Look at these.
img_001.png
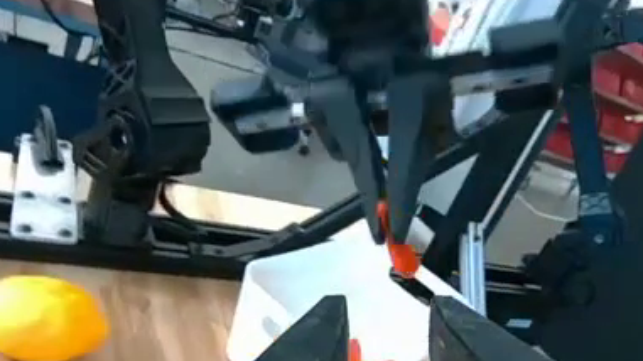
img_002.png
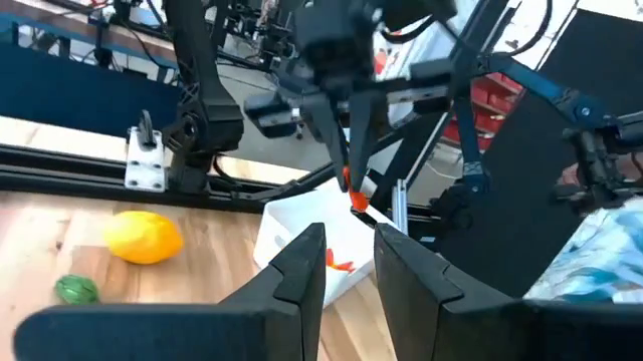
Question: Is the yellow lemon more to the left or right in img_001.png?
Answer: left

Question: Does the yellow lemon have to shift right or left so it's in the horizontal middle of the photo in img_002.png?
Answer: right

